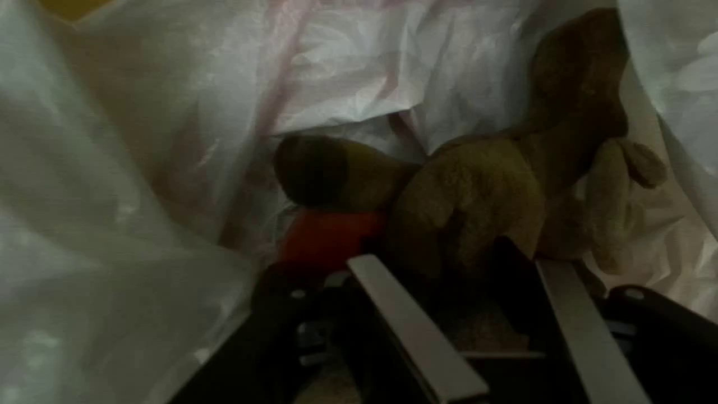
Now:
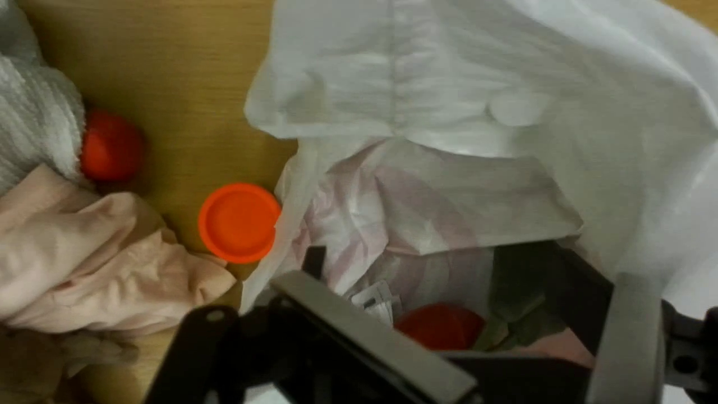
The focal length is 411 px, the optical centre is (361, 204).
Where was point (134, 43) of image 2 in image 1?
out of view
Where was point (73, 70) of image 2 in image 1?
out of view
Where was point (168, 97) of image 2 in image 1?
out of view
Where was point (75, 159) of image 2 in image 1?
out of view
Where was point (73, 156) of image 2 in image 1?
out of view
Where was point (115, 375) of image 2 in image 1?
out of view
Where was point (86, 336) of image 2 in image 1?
out of view
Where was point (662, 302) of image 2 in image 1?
on the gripper
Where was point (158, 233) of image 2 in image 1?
out of view
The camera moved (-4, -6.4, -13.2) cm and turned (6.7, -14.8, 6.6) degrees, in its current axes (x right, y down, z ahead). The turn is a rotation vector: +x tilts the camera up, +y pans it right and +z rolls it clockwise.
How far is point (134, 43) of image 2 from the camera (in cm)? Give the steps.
Same point in image 1: out of view, so can't triangulate
Depth ≈ 27.9 cm
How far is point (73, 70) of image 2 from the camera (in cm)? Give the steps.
Same point in image 1: out of view, so can't triangulate
Depth ≈ 27.9 cm
